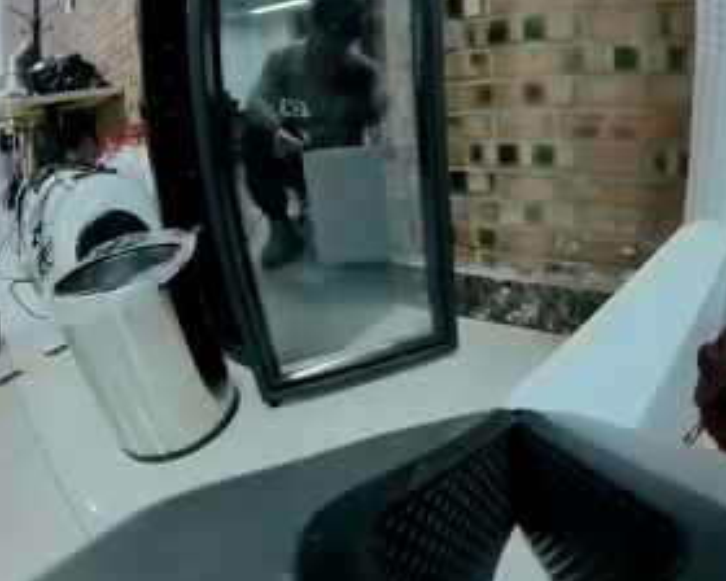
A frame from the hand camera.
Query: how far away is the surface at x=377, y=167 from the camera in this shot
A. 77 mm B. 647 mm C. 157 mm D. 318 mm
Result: B
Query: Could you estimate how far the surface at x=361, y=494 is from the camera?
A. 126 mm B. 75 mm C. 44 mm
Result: B
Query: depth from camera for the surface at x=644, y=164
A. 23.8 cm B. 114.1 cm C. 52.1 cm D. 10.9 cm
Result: C
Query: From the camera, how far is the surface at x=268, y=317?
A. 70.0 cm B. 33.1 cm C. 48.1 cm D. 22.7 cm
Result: A
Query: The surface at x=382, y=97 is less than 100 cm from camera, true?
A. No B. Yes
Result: B
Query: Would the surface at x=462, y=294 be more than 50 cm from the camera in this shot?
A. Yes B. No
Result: A
